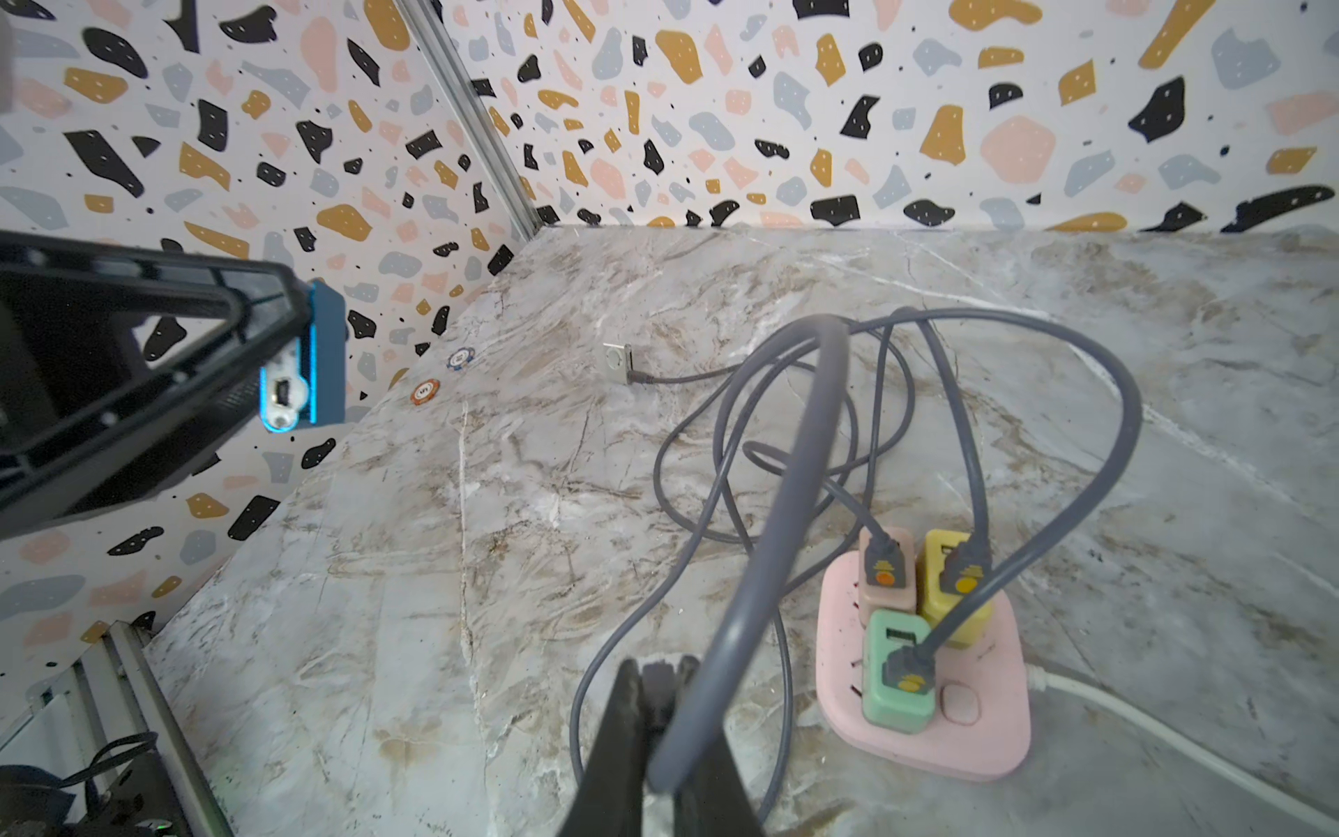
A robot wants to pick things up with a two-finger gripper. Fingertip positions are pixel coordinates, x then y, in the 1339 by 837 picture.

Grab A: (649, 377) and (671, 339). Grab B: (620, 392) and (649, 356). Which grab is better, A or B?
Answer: B

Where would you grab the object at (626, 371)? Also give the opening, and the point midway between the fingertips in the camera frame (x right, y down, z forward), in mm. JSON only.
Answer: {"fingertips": [[621, 392], [644, 353]], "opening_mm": 54, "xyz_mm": [-28, -42, 490]}

